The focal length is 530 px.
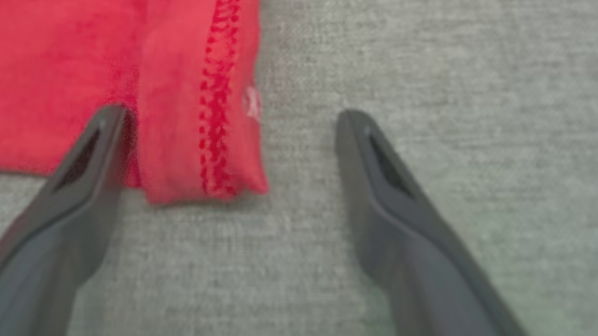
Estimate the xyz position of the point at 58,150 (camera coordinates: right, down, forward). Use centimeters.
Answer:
(-4.7, -0.3, 10.0)

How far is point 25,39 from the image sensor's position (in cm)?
10.7

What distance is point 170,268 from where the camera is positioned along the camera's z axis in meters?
0.090

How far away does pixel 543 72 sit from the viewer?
4.13 inches

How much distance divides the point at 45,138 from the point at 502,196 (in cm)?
8.6

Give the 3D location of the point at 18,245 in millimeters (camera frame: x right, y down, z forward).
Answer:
(-39, 11, 72)

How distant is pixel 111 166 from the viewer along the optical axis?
0.088 metres

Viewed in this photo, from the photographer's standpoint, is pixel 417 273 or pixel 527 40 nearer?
pixel 417 273

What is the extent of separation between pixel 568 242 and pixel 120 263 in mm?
76

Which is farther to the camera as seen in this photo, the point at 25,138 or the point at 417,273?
the point at 25,138

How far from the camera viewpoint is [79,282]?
81mm

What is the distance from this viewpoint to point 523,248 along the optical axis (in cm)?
9.5

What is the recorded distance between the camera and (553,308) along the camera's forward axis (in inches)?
3.66

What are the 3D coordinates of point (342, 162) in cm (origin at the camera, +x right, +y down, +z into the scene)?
(0.7, -0.1, 9.6)

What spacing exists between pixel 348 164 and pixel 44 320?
5.3 centimetres

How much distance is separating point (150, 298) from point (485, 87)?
0.072 meters

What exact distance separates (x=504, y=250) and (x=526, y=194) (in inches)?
0.42

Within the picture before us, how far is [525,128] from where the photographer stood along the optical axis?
10.1 cm

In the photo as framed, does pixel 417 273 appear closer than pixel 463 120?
Yes

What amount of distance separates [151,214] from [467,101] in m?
0.062

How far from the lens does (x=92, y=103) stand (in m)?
0.103
